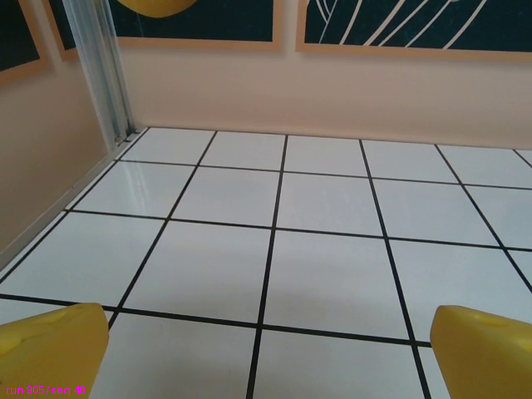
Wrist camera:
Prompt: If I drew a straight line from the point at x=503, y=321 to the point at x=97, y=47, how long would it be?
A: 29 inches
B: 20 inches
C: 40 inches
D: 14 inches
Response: B

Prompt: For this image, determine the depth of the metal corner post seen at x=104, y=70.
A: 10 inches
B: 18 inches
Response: B

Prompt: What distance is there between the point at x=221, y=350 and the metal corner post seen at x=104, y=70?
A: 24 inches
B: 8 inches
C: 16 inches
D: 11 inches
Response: C

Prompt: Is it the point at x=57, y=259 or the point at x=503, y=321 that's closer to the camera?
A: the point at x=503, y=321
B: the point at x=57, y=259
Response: A

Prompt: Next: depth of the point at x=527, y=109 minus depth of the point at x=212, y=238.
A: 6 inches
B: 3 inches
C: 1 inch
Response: A

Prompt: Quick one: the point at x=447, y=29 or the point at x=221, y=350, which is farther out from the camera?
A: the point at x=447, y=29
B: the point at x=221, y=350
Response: A

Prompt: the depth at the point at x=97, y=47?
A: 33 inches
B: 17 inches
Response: B

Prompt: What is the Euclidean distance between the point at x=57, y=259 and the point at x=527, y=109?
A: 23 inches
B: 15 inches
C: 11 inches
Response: A

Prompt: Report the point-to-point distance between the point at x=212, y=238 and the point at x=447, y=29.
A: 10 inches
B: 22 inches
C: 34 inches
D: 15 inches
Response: D

